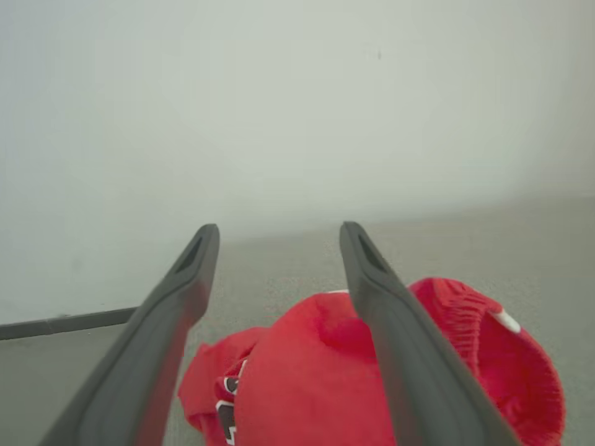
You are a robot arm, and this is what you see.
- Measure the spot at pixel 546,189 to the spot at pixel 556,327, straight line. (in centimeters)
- 68.6 centimetres.
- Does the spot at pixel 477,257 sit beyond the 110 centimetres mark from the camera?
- No.
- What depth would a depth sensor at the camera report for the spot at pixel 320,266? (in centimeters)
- 41.7 centimetres.
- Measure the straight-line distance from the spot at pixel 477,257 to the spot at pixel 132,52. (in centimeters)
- 59.9 centimetres.
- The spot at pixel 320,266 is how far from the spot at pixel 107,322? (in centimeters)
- 61.2 centimetres.
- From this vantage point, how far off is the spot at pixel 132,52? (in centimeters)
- 45.7 centimetres.
